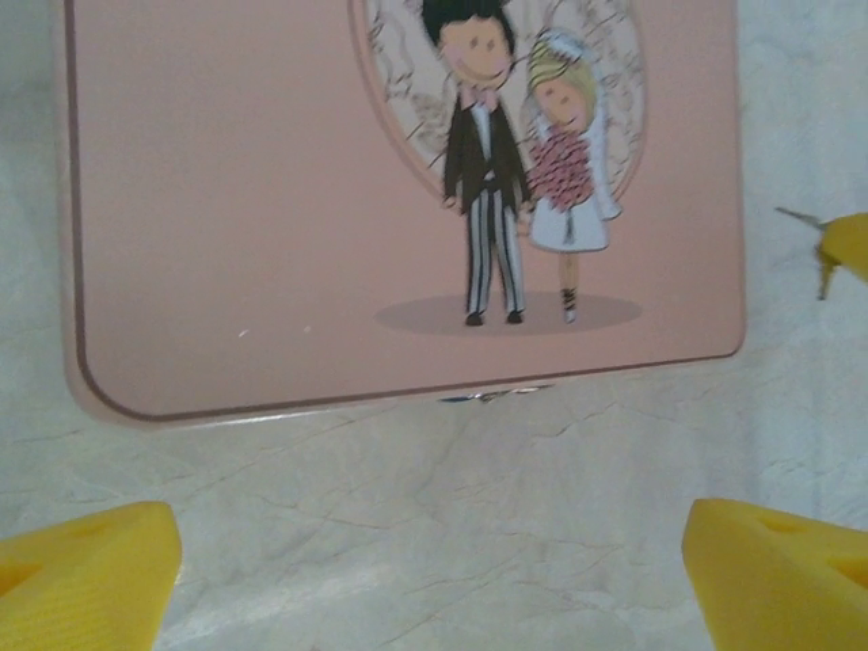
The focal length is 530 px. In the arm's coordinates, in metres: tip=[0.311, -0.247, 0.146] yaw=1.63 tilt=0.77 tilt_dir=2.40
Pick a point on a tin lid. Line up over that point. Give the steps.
Tin lid: at (273, 204)
Going straight down, the gripper lands at: (234, 440)
Error right in the image ≈ -0.015 m, ignoring height (the point only appears right of the landing spot because of the viewpoint)
Error up in the image ≈ 0.064 m
Image right, in the arm's axes = (cos(yaw), sin(yaw)) = (cos(1.63), sin(1.63)) = (-0.059, 0.998)
Image up, in the arm's axes = (-sin(yaw), cos(yaw)) = (-0.998, -0.059)
Move = error right · image right + error up · image up = -0.015 · (-0.059, 0.998) + 0.064 · (-0.998, -0.059) = (-0.063, -0.019) m
New position = tip + move = (0.311, -0.247) + (-0.063, -0.019) = (0.248, -0.266) m
Length of the move = √((-0.063)² + (-0.019)²) = 0.066 m
Lined up before moving (within 0.02 m)? 0.066 ≥ 0.02, so no
